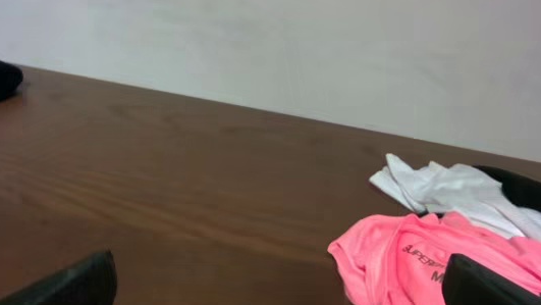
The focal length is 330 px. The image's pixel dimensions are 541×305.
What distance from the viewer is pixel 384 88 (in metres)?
0.575

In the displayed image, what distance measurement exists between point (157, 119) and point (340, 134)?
0.311 meters

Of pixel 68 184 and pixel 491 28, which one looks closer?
pixel 68 184

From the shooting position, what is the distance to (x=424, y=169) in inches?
18.12

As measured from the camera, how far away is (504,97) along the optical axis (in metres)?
0.545

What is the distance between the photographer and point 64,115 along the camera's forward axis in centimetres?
51.3

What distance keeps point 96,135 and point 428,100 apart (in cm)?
53.8

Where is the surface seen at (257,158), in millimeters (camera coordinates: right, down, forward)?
(-19, 9, 477)

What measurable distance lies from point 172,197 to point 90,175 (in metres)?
0.105

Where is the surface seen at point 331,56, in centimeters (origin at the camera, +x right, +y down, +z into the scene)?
(10.5, -16.4, 56.6)

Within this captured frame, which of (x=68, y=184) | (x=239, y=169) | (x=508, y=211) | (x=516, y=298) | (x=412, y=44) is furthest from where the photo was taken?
(x=412, y=44)

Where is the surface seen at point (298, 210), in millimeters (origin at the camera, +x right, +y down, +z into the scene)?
(33, 68, 387)

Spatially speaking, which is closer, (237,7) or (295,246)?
(295,246)

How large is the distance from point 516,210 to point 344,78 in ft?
1.115

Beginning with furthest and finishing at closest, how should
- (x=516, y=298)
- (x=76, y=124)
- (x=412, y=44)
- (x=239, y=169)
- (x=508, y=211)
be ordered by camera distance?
(x=412, y=44), (x=76, y=124), (x=239, y=169), (x=508, y=211), (x=516, y=298)

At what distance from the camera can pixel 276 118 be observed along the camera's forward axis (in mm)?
604

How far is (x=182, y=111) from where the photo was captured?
0.579 metres

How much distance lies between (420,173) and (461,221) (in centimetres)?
16.1

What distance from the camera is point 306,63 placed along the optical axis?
0.580 meters

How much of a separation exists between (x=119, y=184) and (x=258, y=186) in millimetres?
163

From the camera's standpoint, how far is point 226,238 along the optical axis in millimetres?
336

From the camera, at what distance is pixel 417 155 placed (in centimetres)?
54.8

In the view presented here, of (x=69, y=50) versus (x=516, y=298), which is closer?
(x=516, y=298)
